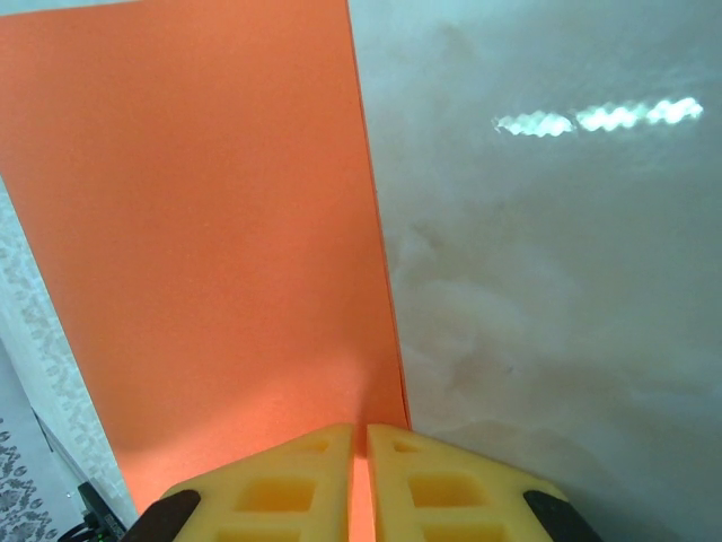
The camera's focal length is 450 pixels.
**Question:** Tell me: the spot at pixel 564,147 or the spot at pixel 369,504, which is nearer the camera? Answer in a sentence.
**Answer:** Of the spot at pixel 564,147 and the spot at pixel 369,504, the lower depth value goes to the spot at pixel 564,147.

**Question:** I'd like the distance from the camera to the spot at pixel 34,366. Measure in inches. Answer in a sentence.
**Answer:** The range from the camera to the spot at pixel 34,366 is 16.9 in.

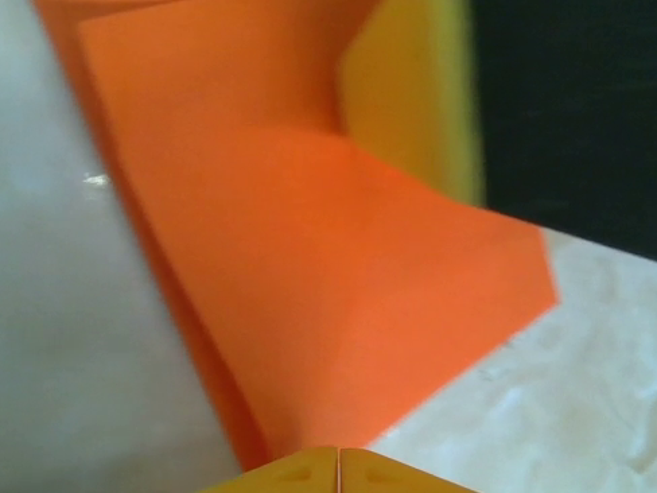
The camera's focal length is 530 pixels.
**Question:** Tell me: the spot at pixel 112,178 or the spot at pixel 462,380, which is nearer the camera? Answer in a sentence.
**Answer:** Of the spot at pixel 112,178 and the spot at pixel 462,380, the lower depth value goes to the spot at pixel 112,178.

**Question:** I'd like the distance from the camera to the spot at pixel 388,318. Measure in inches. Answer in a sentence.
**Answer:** The range from the camera to the spot at pixel 388,318 is 4.5 in.

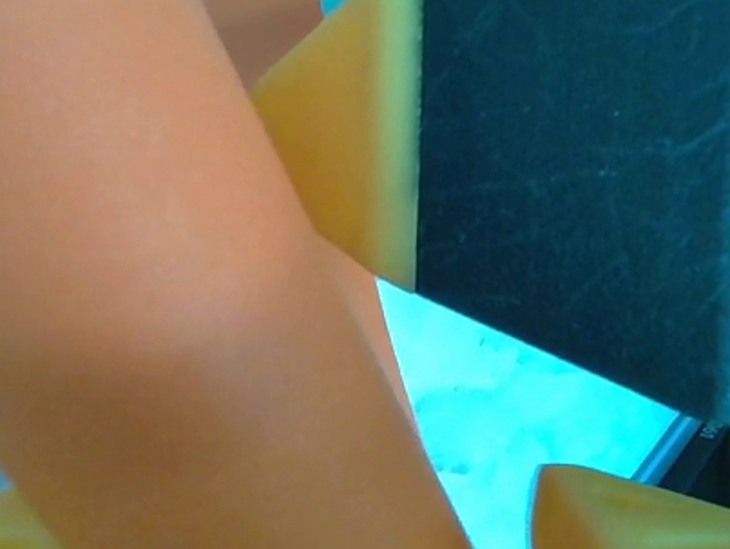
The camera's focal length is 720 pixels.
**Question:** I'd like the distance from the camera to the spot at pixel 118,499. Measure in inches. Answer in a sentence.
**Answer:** The range from the camera to the spot at pixel 118,499 is 2.2 in.

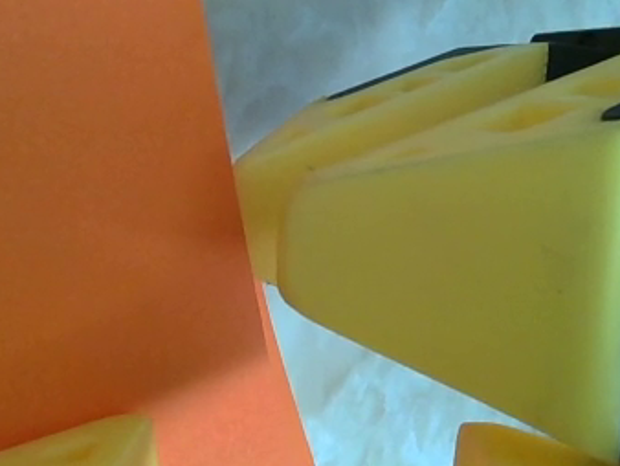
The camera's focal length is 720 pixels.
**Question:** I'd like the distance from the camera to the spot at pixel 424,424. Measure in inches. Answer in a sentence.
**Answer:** The range from the camera to the spot at pixel 424,424 is 11.1 in.

